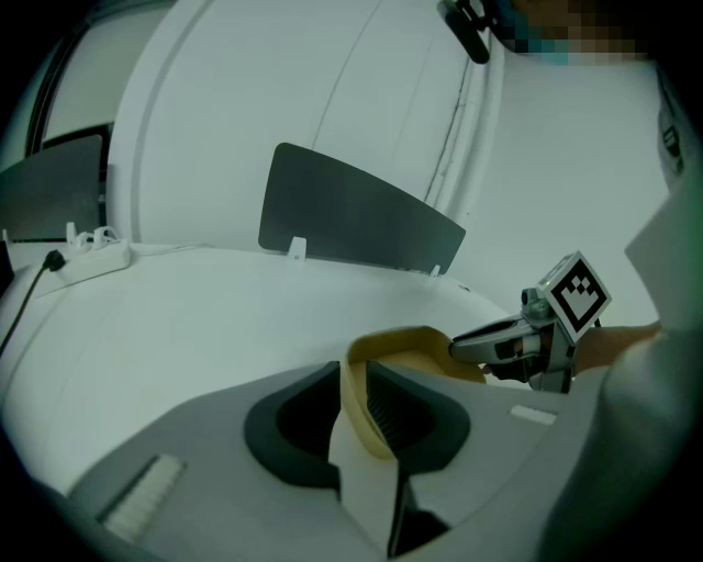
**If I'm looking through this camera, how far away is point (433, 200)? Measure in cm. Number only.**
61.3

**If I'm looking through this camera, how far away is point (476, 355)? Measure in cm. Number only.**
15.6

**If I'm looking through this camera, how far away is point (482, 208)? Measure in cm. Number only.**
66.7

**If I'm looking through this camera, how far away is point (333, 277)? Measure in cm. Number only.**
38.3

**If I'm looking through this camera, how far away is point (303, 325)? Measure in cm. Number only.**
22.0

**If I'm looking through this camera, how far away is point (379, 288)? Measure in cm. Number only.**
41.1

